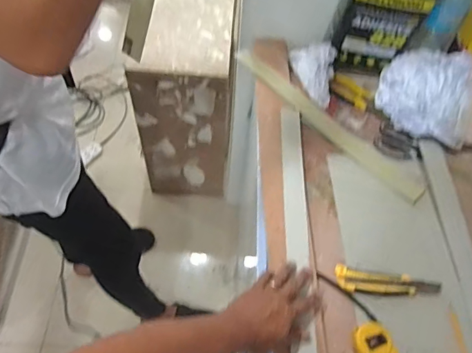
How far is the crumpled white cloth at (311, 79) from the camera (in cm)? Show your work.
Edge pixels: (324, 41), (324, 109)
Actual span across the line of sight ≈ 14.7 cm
Span in pixels = 109 − 41 = 68 px
Focal length ≈ 440 px
Depth = focal length × actual span ÷ span in pixels = 440 × 14.7 ÷ 68 = 95.1 cm
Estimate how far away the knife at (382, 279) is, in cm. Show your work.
Edge pixels: (334, 273), (439, 292)
Actual span across the line of sight ≈ 18.3 cm
Span in pixels = √((439 − 334)² + (292 − 273)²) = 107 px
Depth = focal length × actual span ÷ span in pixels = 440 × 18.3 ÷ 107 = 75.3 cm
